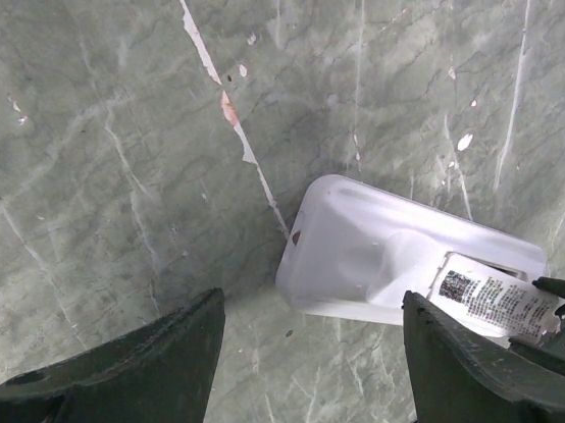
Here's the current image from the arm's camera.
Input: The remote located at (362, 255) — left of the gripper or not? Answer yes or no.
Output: no
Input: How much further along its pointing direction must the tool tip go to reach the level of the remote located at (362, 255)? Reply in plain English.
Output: 0.012 meters forward.
